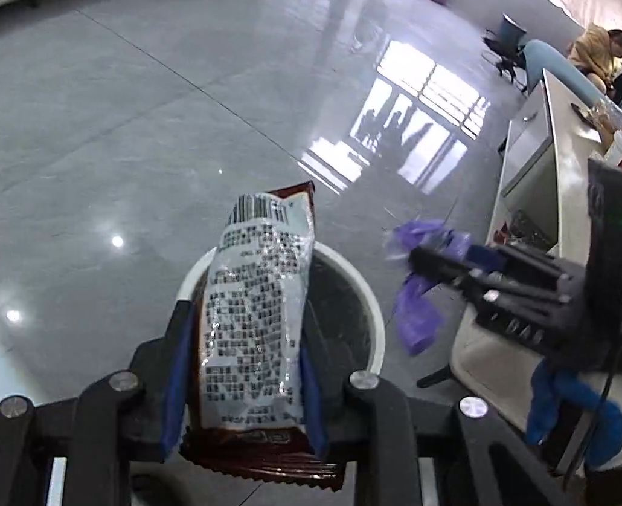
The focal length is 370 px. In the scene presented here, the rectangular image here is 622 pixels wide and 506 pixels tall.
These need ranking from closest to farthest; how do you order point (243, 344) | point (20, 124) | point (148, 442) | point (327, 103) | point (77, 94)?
point (148, 442), point (243, 344), point (20, 124), point (77, 94), point (327, 103)

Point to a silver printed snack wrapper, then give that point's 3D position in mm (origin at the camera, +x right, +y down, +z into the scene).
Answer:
[256, 326], at (-15, 21, 105)

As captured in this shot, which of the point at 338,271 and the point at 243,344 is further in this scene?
the point at 338,271

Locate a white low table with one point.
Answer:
(567, 168)

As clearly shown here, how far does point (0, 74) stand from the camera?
2.504ft

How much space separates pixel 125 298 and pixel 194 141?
456mm

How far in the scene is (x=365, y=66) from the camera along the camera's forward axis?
143.9 cm

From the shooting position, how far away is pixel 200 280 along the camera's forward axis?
1.331 feet

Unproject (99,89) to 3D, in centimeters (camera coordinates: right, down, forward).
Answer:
(-59.6, -46.9, 86.4)

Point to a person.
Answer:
(603, 48)

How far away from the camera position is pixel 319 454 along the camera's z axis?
7.6 cm

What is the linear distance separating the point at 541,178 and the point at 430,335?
2.785ft

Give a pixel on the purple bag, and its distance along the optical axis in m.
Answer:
(416, 311), 0.233 m

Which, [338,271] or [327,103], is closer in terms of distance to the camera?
[338,271]

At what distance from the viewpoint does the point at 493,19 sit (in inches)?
113.40

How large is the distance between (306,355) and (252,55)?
4.373ft

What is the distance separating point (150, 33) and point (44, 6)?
59.6cm

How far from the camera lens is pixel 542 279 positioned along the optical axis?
23.1 cm

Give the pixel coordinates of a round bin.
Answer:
(369, 308)

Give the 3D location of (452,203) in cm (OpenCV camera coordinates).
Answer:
(45.3, -14.5, 111.4)

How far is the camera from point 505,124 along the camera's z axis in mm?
1685

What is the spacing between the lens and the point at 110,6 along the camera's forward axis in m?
1.137
